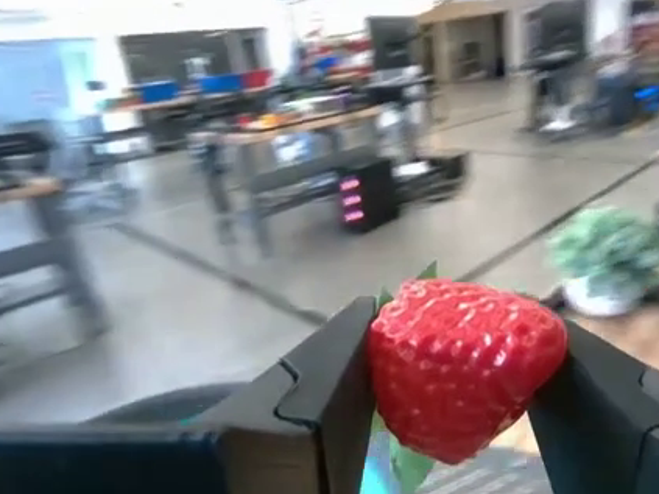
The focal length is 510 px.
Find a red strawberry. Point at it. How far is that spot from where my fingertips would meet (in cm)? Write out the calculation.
Where the fingertips would meet: pixel (451, 330), depth ≈ 11.0 cm
Red strawberry: pixel (466, 340), depth ≈ 8.1 cm
Forward = object depth - fingertip depth = 8.1 - 11.0 = -2.9 cm
Right of the fingertips ≈ 0.0 cm
Down from the fingertips ≈ -0.3 cm
Total distance = sqrt(forward^2 + right^2 + down^2) = sqrt((-2.9)^2 + 0.0^2 + (-0.3)^2) = 2.9 cm
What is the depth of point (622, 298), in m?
0.661
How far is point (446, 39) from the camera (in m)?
5.996
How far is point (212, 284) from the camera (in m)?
3.304
